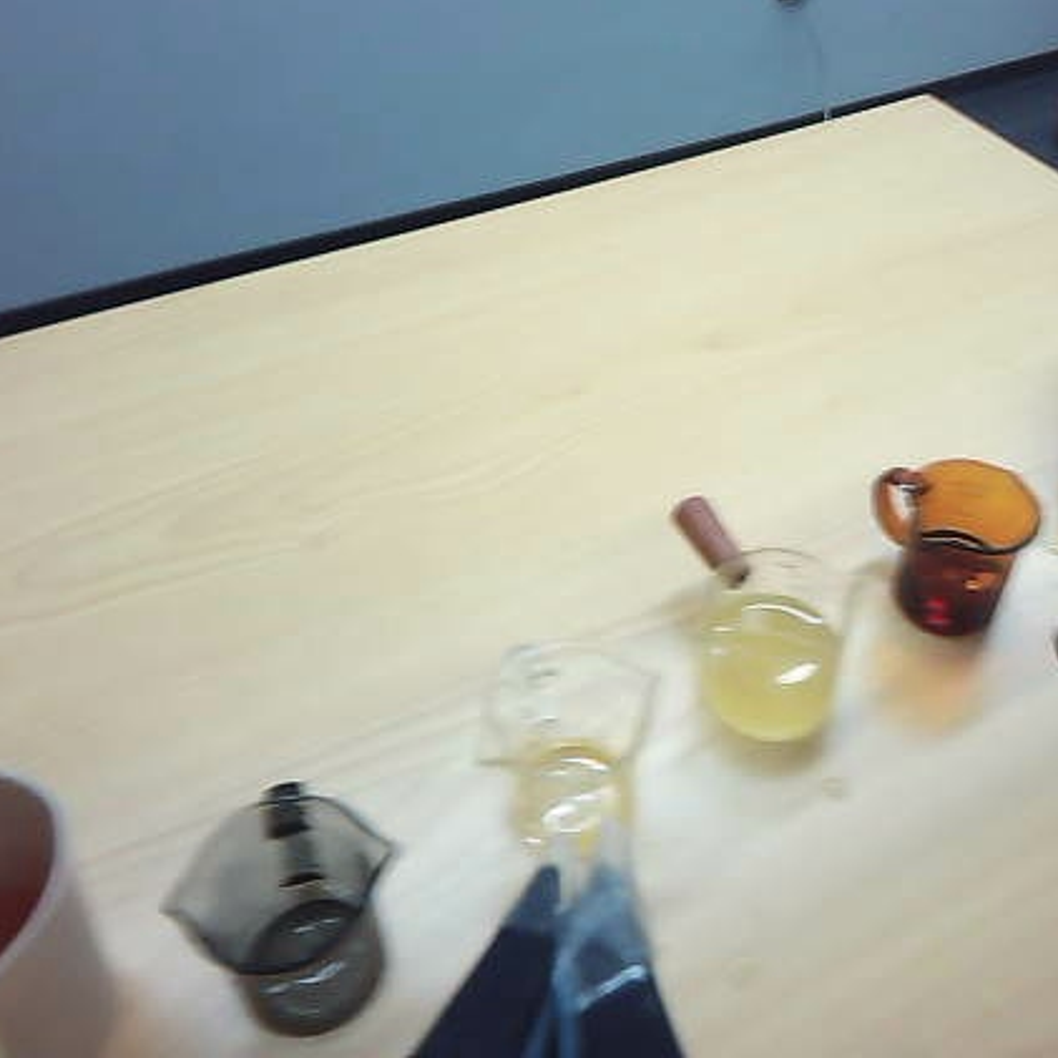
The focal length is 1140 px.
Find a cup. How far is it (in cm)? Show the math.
Pixel: (958, 516)
Edge pixels: (949, 459), (974, 631)
Size in pixels = √((974 - 949)² + (631 - 459)²) = 174 px
True size ≈ 7.9 cm
Depth = focal length × true size / size in pixels = 1140 × 7.9 / 174 = 51.8 cm
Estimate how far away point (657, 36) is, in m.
2.14
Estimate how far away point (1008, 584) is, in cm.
55.2
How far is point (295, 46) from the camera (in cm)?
174.4
